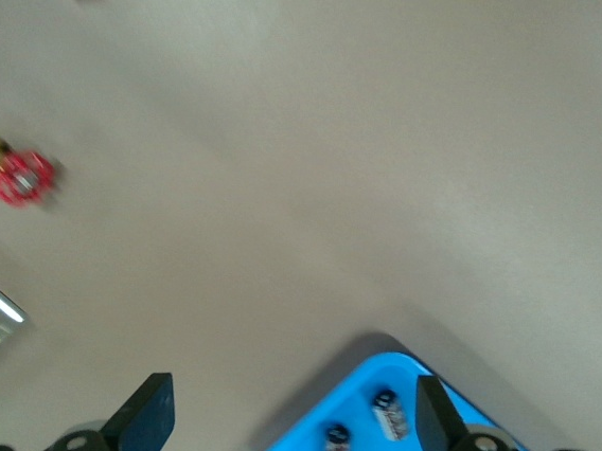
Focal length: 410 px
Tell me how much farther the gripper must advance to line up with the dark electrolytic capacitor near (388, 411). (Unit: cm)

25.8 centimetres

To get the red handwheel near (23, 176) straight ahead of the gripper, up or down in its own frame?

up

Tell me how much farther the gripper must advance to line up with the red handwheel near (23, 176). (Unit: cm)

19.6 centimetres

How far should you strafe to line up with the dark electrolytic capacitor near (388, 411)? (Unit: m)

0.082 metres right

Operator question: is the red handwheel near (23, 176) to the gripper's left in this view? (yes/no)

yes

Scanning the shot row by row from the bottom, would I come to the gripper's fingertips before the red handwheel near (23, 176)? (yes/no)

yes

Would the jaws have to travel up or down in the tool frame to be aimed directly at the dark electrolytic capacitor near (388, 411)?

down

